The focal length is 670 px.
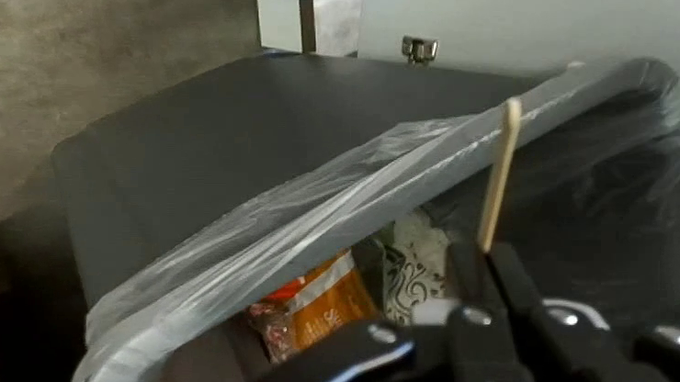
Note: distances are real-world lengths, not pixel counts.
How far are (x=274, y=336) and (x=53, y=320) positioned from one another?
1.249 feet

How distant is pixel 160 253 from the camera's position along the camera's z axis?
0.40 metres

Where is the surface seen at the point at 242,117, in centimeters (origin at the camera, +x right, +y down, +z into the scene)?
(-8.5, -6.3, 59.4)

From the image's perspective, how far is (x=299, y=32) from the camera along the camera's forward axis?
2.483 ft

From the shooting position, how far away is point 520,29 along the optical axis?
552 mm

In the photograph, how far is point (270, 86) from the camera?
65.9 centimetres

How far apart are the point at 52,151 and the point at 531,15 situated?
20.39 inches

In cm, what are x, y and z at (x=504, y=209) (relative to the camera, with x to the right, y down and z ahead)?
(12.8, 1.5, 52.0)

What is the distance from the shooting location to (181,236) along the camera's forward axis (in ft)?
1.35

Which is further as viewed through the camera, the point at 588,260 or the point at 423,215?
the point at 423,215

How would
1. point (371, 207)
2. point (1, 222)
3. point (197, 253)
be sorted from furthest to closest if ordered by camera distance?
point (1, 222), point (197, 253), point (371, 207)

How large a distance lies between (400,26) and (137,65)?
0.30 metres

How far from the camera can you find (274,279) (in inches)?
12.00

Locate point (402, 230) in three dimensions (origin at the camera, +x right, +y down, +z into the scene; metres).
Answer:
(0.054, 0.035, 0.588)

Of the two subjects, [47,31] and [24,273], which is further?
[24,273]

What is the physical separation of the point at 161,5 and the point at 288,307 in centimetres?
39.5

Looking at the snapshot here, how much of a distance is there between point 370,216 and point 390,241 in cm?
26.9

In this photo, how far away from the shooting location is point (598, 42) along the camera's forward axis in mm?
480

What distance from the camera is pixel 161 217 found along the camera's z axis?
0.45 m

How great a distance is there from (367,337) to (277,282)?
0.632 ft

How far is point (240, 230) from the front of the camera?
34.9 centimetres

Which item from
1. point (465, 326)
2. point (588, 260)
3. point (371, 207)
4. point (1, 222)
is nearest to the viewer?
point (465, 326)

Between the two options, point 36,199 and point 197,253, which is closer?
point 197,253
